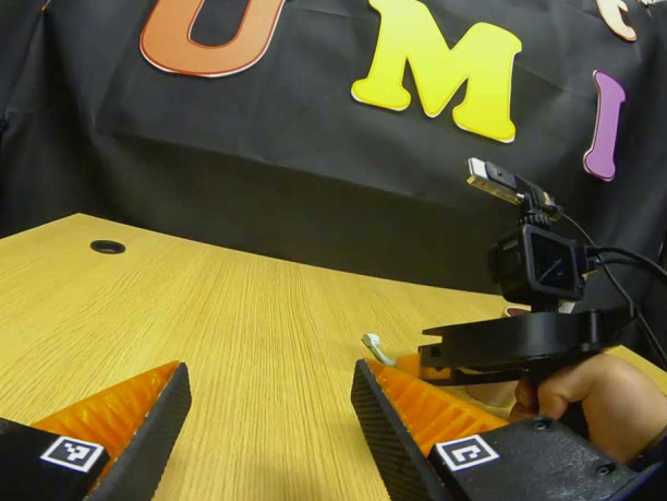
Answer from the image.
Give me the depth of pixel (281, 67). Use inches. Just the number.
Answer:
21.2
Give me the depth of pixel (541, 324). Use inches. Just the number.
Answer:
7.0
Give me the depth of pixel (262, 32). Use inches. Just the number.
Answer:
20.4
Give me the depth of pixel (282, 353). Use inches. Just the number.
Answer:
12.6
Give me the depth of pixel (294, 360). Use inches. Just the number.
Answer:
12.3
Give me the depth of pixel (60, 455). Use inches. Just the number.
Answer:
2.1
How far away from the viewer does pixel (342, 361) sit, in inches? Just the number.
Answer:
13.1
